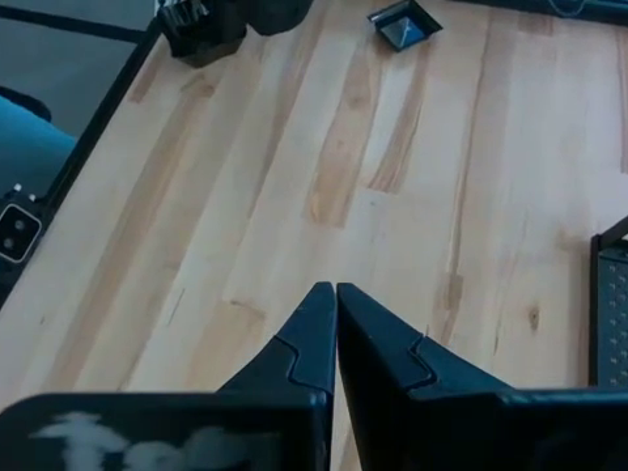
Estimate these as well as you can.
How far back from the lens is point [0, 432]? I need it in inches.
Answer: The depth is 1.3 in.
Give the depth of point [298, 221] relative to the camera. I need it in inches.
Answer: 15.6 in or so.
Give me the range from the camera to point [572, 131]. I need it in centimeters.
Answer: Its depth is about 43.1 cm.
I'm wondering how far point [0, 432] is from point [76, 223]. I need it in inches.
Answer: I'd say 16.6 in.
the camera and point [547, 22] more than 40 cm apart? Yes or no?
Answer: Yes
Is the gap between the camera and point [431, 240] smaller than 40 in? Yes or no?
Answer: Yes
